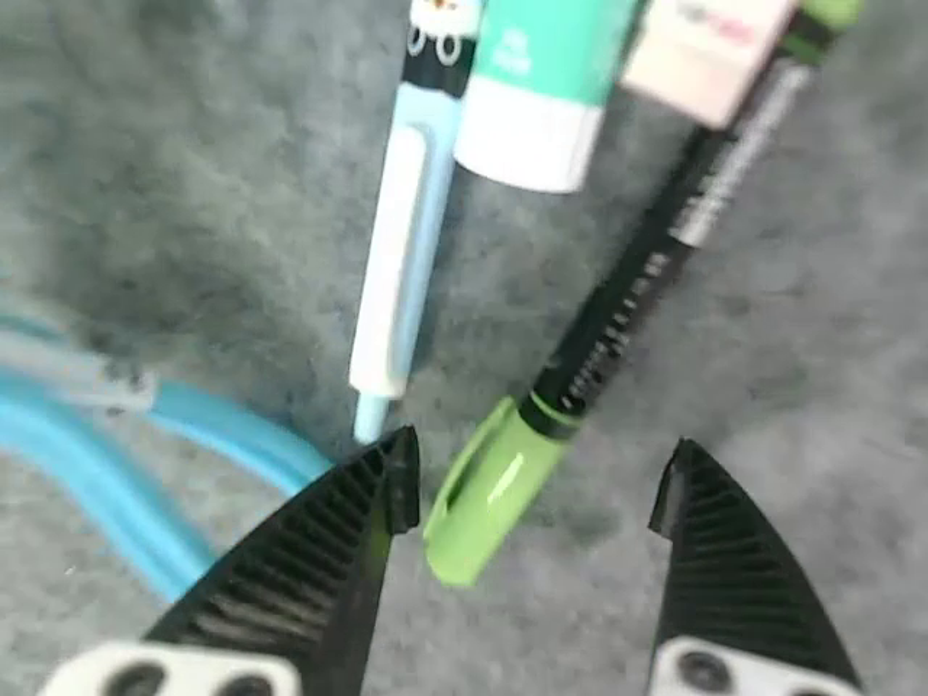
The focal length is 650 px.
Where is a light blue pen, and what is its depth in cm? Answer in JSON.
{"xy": [400, 277], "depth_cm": 10.8}
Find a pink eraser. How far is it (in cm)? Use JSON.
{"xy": [711, 50], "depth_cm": 8.9}
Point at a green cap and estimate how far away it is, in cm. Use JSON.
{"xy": [496, 493], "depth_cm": 12.3}
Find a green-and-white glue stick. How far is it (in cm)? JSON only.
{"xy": [544, 87], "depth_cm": 8.8}
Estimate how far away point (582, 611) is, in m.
0.150
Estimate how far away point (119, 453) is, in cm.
12.7
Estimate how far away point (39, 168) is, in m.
0.111
